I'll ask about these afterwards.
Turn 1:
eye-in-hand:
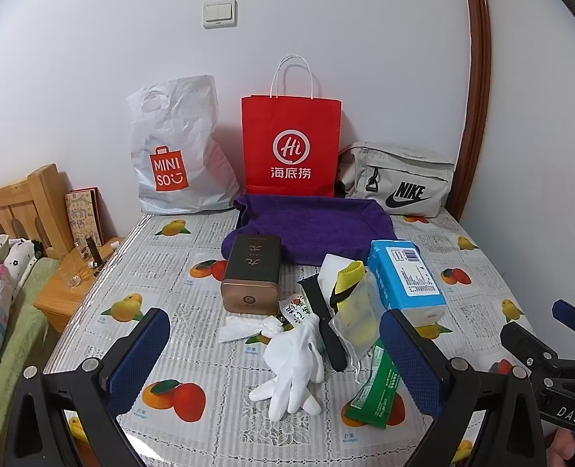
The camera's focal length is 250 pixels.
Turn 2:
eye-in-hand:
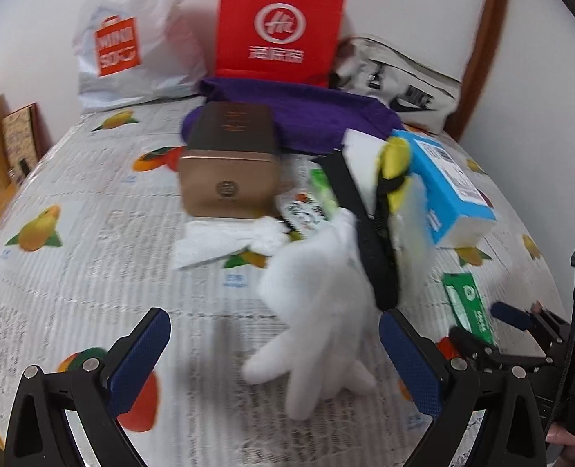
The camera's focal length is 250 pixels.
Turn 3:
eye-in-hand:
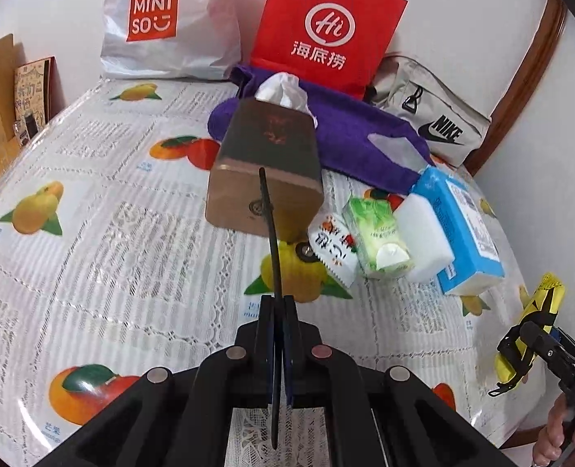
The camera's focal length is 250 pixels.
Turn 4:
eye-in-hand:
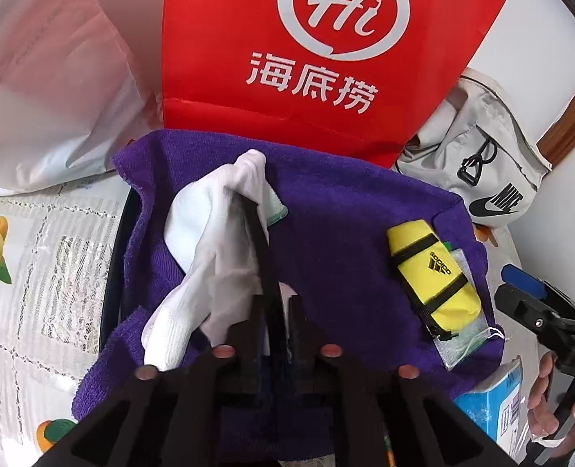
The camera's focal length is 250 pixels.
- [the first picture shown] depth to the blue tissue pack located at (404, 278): 357 millimetres
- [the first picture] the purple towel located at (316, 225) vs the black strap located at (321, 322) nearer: the black strap
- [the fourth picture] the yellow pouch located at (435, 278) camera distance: 180 millimetres
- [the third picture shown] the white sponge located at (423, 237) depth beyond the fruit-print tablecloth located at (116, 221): 52 millimetres
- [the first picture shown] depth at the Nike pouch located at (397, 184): 600 millimetres
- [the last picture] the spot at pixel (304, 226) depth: 199 millimetres
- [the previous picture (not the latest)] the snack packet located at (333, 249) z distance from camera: 215 millimetres
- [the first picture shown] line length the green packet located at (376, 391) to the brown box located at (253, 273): 235 millimetres
